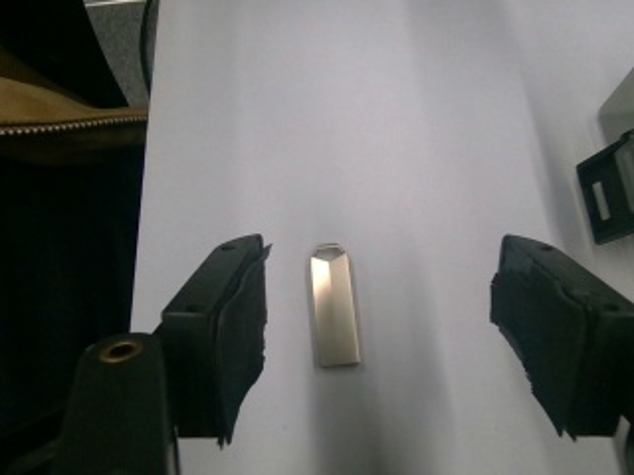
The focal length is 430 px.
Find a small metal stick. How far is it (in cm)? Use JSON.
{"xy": [333, 303], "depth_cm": 13.5}
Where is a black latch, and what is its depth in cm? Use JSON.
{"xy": [633, 185], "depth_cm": 11.9}
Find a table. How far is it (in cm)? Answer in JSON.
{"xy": [401, 119], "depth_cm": 15.6}
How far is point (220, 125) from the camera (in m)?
0.159
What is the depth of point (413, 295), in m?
0.136
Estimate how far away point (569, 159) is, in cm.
14.8
